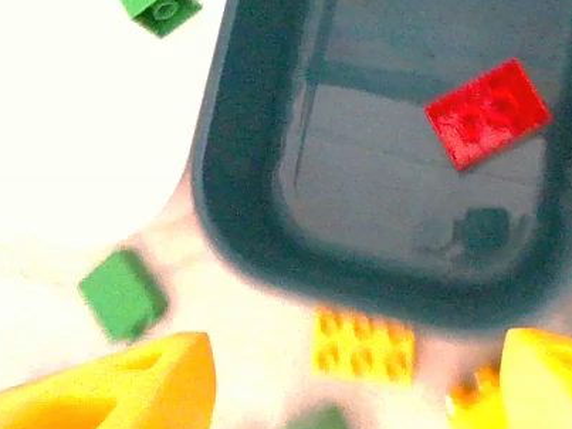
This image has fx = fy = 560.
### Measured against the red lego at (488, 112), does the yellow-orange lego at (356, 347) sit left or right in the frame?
Left

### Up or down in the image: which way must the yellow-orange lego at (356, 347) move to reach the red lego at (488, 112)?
Up

